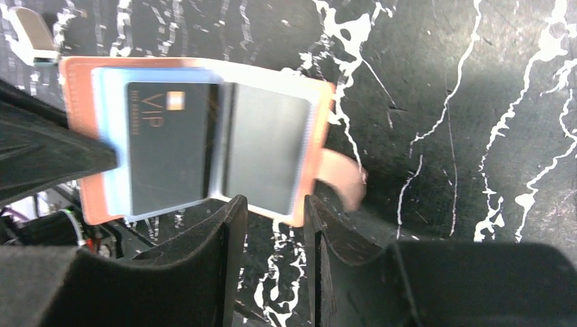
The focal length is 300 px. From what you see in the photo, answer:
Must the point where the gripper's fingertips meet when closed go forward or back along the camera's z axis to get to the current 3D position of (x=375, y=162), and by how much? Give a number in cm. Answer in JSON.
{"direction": "forward", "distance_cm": 2.8}

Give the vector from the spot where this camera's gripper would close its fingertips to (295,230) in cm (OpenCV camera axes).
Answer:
(1.3, 3.0, 7.2)

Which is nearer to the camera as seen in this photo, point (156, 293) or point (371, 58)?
point (156, 293)

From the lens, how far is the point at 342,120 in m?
0.18

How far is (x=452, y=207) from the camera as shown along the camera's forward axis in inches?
6.30

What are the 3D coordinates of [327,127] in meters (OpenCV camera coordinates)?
(0.025, -0.025, 0.188)

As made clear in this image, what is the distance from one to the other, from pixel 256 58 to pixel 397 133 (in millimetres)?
107

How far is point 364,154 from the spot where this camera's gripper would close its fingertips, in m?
0.07

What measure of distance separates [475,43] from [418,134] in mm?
50

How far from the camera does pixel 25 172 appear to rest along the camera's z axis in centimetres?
14.2

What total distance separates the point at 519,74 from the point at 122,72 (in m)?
0.19

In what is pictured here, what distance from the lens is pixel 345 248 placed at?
7.7 cm

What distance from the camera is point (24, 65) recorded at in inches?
16.21

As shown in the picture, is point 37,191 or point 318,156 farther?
point 318,156

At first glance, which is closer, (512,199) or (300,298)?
(512,199)

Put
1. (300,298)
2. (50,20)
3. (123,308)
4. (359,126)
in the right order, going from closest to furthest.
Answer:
(123,308), (359,126), (300,298), (50,20)

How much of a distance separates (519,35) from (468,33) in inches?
0.78

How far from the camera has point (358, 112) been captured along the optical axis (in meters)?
0.17

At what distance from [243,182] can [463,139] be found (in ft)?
0.47

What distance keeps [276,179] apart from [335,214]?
0.05 meters

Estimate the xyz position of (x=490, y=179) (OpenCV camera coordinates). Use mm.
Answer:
(101, 7, 147)

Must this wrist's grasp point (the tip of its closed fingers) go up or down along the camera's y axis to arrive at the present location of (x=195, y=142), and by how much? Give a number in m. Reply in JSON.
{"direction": "up", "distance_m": 0.033}

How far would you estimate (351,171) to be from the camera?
0.19 m

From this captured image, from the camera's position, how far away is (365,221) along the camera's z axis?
18.9 centimetres

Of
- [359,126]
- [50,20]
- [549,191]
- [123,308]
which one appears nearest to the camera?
[123,308]

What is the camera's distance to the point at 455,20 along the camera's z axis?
0.14 metres

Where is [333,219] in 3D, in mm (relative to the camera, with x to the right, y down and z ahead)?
(16, 19, 106)
